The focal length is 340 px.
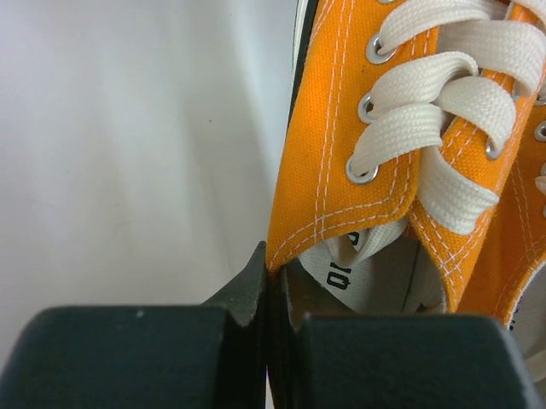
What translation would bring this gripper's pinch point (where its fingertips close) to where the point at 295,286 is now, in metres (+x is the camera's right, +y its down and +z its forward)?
(0.007, 0.004, -0.056)

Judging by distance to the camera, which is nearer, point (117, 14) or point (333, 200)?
point (333, 200)

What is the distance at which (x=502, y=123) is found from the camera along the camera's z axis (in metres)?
0.085

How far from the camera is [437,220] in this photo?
0.313 feet

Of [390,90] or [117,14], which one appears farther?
[117,14]

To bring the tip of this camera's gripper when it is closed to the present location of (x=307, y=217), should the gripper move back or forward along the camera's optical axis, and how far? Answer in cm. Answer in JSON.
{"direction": "back", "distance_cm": 4.6}

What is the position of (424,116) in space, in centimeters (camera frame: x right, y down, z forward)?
(3.8, -2.3, 8.7)

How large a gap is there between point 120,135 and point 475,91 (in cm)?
23.6

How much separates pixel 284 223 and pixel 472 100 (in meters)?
0.062

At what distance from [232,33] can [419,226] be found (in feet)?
0.748

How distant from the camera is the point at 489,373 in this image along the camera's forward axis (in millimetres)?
30

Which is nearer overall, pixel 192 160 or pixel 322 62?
pixel 322 62

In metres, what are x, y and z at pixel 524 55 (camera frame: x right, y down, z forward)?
(0.062, -0.038, 0.083)

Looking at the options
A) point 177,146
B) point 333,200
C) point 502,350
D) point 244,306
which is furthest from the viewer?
point 177,146

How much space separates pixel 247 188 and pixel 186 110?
0.249 feet

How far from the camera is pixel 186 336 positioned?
0.107ft

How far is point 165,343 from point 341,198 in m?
0.075

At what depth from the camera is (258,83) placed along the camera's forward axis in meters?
0.259

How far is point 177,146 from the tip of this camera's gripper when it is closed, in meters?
0.142

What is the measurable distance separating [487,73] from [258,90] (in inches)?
7.60

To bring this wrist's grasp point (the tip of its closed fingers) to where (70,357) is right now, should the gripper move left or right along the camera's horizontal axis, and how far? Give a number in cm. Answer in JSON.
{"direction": "left", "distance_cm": 1.8}

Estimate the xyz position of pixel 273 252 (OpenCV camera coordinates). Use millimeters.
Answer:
(-1, 15, 111)

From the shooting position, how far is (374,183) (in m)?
0.096

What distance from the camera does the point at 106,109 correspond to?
0.249 metres

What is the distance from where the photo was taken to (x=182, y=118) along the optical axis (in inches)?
9.98

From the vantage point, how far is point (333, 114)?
0.101 meters

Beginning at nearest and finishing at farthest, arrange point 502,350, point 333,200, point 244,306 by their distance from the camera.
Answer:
point 502,350, point 244,306, point 333,200
